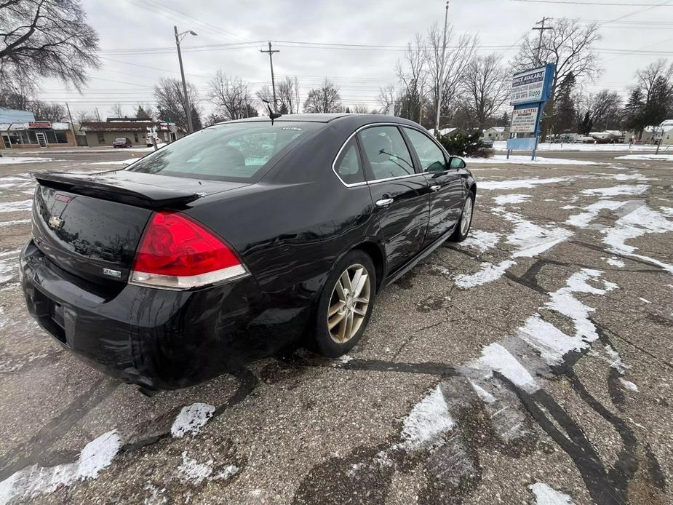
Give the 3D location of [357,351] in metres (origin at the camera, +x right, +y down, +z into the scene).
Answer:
(0.15, 0.70, 2.43)

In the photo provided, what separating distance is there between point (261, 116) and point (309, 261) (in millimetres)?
1892

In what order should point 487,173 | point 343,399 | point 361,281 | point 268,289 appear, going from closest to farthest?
1. point 268,289
2. point 343,399
3. point 361,281
4. point 487,173

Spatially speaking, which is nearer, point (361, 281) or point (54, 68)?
point (361, 281)

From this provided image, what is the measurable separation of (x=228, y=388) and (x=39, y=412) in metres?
1.00

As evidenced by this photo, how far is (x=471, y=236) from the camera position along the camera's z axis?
5.08m

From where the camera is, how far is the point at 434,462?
1.62m

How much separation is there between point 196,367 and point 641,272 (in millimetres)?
4597

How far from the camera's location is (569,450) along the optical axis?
5.50ft

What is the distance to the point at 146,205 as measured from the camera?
4.78ft

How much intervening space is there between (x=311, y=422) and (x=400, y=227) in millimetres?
1569

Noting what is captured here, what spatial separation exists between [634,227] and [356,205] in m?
5.74

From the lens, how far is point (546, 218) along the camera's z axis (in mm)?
6145

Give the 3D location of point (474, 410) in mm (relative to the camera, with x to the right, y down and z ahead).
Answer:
(765, 876, 1905)

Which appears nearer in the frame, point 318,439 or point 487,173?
point 318,439

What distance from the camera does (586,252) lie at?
4422 mm

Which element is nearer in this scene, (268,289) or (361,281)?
(268,289)

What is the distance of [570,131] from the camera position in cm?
6919

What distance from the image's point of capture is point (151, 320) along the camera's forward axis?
1382mm

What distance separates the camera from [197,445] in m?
1.70

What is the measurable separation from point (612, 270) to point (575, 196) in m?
5.31

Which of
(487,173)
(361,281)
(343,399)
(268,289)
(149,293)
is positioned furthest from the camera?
(487,173)

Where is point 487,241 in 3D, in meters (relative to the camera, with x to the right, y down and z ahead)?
(2.14, -0.15, 4.86)
